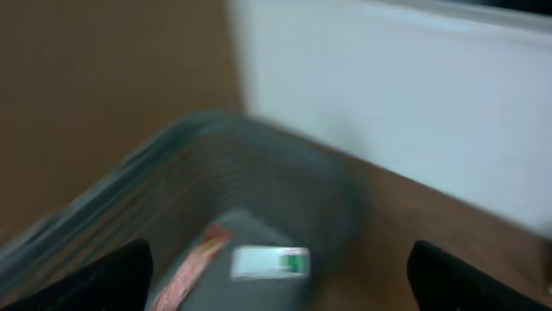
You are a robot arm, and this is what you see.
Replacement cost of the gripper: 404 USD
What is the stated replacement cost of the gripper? The stated replacement cost of the gripper is 404 USD.
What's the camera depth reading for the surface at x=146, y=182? 0.402 metres
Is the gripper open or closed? Open
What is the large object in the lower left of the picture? A grey basket or bin
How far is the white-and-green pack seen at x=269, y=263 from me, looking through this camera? 0.511 metres
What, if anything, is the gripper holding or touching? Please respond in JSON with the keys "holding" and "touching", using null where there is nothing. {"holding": null, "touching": null}
